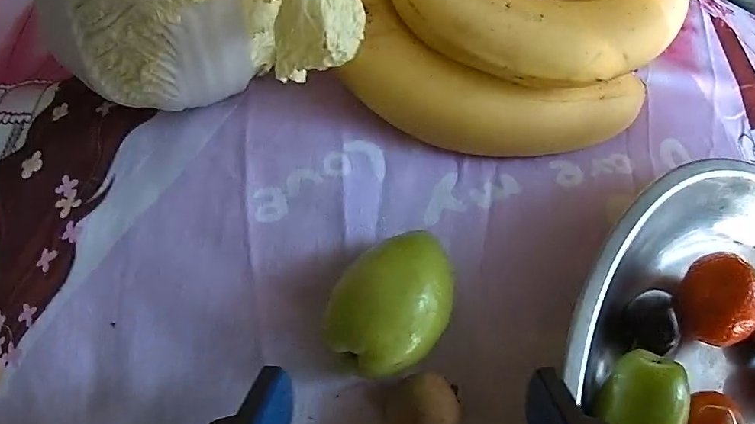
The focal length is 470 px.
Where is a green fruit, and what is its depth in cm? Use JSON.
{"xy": [389, 305], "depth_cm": 13.5}
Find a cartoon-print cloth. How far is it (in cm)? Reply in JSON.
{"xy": [46, 277], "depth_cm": 14.6}
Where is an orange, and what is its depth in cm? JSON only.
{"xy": [720, 298], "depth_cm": 15.5}
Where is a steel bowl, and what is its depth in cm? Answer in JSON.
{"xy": [711, 205], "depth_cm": 18.0}
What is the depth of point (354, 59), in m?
0.158
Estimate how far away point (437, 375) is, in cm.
15.0
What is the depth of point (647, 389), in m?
0.137
